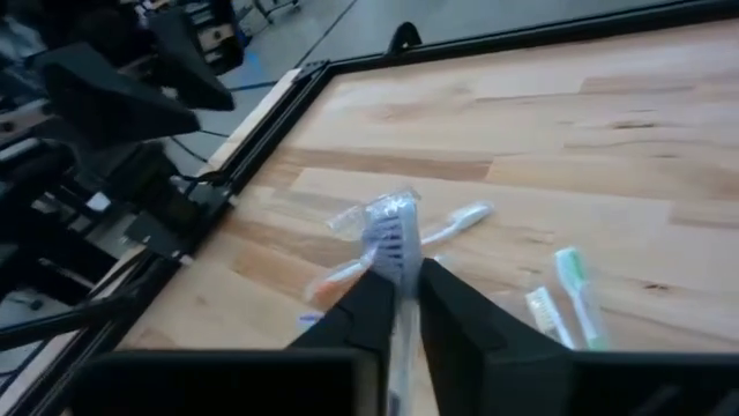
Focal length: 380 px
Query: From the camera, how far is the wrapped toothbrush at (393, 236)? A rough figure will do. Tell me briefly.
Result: Approximately 10cm.
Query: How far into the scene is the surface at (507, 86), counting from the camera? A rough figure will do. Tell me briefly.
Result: Roughly 45cm from the viewpoint.
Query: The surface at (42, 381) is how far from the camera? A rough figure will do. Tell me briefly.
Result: Around 47cm.
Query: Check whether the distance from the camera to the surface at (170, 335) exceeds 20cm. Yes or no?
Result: yes
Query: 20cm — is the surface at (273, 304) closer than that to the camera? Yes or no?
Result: no
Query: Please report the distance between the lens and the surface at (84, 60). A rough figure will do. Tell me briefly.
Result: About 20cm from the camera.
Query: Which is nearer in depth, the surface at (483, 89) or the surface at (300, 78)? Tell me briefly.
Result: The surface at (483, 89) is nearer the lens.
